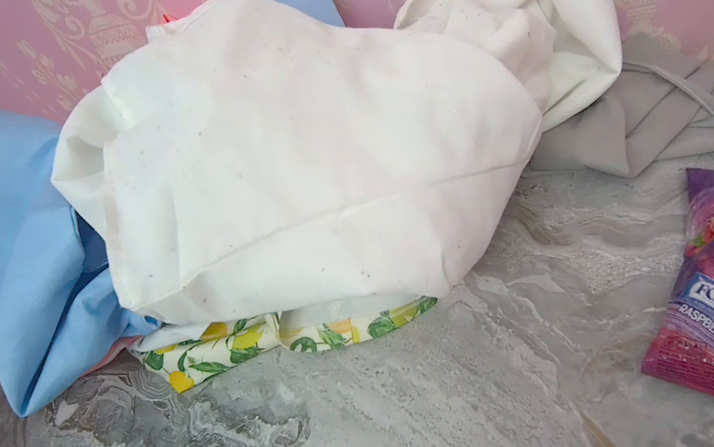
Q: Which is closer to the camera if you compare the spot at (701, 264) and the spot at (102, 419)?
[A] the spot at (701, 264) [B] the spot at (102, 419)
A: A
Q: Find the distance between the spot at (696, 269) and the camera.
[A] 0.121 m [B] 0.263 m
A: B
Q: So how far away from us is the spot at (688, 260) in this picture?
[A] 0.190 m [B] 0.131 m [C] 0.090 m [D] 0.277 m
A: D
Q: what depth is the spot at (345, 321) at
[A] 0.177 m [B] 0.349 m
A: B
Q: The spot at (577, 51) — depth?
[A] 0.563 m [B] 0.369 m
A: B
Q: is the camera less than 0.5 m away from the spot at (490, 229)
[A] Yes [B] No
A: A
